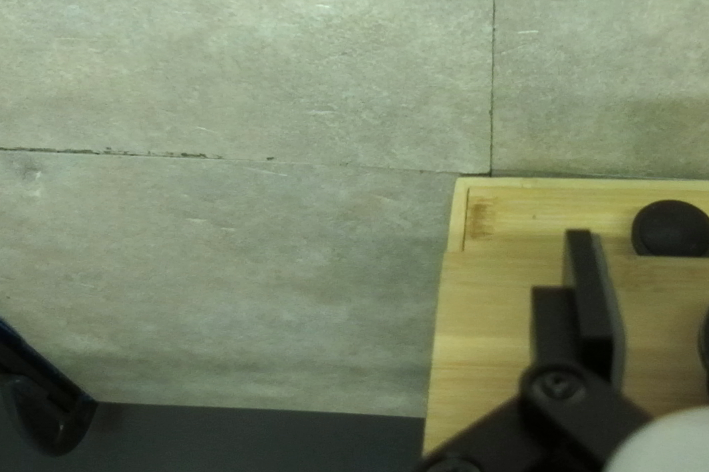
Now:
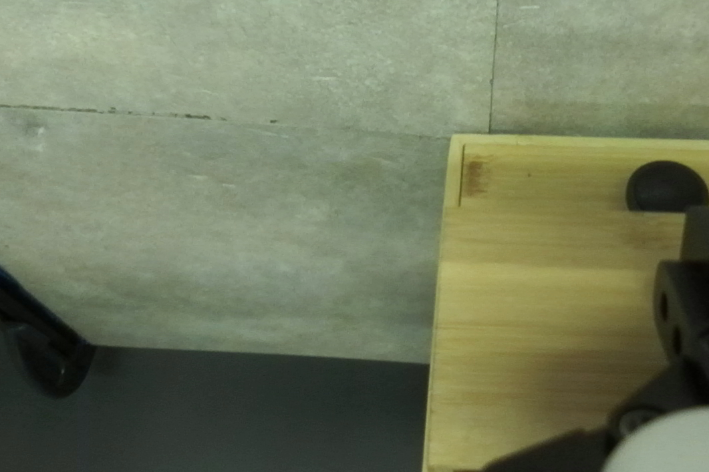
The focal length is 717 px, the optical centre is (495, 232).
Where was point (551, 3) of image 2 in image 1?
[549, 26]
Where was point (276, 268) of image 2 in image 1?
[280, 317]
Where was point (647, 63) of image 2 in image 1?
[652, 88]
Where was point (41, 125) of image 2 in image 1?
[38, 169]
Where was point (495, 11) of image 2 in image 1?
[492, 36]
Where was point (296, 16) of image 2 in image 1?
[289, 47]
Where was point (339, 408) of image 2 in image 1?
[347, 466]
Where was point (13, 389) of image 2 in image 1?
[15, 448]
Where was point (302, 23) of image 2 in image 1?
[295, 54]
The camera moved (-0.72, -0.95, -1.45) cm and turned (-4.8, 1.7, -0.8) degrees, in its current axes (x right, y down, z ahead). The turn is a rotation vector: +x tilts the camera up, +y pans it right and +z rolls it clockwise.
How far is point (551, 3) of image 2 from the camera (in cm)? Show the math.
In image 1: (549, 26)
Lens distortion: small
Without the rotation = (549, 26) rotated by (4.8, -1.7, 0.8) degrees = (532, -40)
Disparity in y = -40 − 3 = -43 px
Pixels from centre = -40 − 232 = -272 px
Depth = (focal length × move down − pixels from centre × move ahead) ÷ disparity = (717 × (-0.95) − (-272) × (-1.45)) ÷ (-43) = (-681.15 − 394.4) ÷ (-43) = -1075.55 ÷ (-43) = 25.0 cm
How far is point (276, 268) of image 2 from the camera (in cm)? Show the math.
In image 1: (280, 317)
Lens distortion: small
Without the rotation = (280, 317) rotated by (4.8, -1.7, 0.8) degrees = (257, 254)
Disparity in x = 257 − 276 = -19 px
Pixels from centre = 257 − 495 = -238 px
Depth = (focal length × move right − pixels from centre × move ahead) ÷ disparity = (717 × (-0.72) − (-238) × (-1.45)) ÷ (-19) = (-516.24 − 345.1) ÷ (-19) = -861.34 ÷ (-19) = 45.3 cm
